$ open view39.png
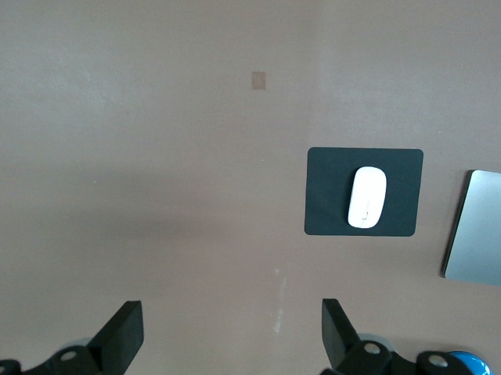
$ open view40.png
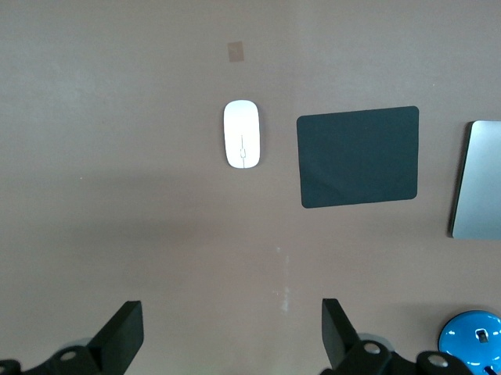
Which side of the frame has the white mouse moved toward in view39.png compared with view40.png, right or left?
right
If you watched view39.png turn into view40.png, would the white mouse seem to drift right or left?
left
